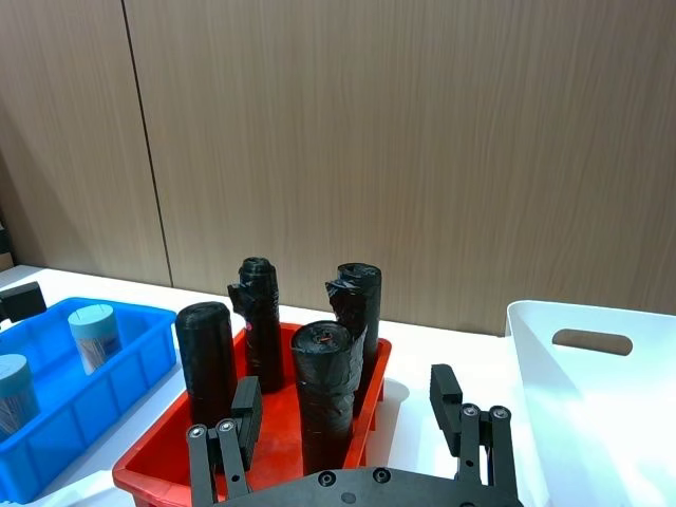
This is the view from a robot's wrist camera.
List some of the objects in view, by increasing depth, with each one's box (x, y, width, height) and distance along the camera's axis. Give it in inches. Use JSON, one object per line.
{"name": "black plastic bag roll", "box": [292, 321, 71, 154], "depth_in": 11.4}
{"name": "black plastic bag roll", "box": [175, 302, 62, 126], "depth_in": 13.1}
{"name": "red plastic tray", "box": [113, 324, 279, 183], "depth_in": 13.6}
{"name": "blue plastic tray", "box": [0, 298, 175, 205], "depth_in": 15.5}
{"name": "black plastic bag roll", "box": [326, 263, 55, 151], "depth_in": 16.1}
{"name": "white plastic bin", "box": [506, 301, 170, 206], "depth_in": 17.3}
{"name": "black plastic bag roll", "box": [228, 258, 56, 135], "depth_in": 17.3}

